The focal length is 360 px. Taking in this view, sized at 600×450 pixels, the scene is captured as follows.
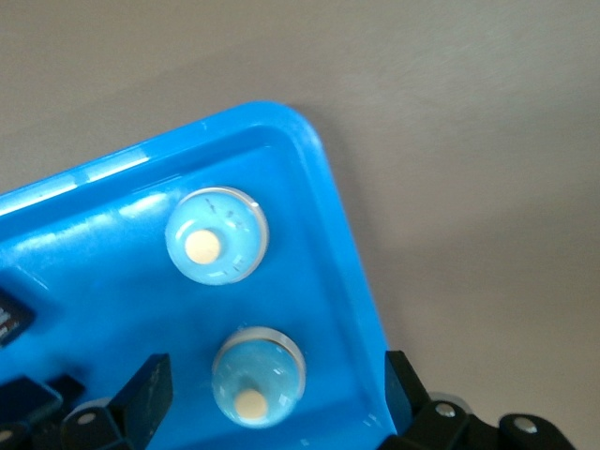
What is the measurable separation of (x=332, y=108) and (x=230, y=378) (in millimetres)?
185

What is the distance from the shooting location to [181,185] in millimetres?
243

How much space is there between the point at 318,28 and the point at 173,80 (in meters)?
0.098

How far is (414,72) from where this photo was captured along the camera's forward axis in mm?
227

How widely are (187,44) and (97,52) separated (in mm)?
60

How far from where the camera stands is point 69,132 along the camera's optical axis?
0.243m

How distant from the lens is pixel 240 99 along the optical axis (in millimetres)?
235

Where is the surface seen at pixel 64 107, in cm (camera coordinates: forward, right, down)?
(24.0, -15.9, -8.0)

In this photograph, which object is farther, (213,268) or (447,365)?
(447,365)

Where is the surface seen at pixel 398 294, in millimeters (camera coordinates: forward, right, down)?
(251, 67, 47)

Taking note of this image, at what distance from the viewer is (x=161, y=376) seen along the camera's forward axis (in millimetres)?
139

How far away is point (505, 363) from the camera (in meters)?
0.257

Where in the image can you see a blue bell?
(257,378)

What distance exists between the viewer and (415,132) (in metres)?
0.233

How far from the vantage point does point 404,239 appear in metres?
0.245

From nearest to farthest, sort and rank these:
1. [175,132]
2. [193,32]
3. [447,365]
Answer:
[175,132] → [193,32] → [447,365]

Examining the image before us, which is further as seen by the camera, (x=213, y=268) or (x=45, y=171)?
(x=45, y=171)

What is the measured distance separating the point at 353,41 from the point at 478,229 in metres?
0.147
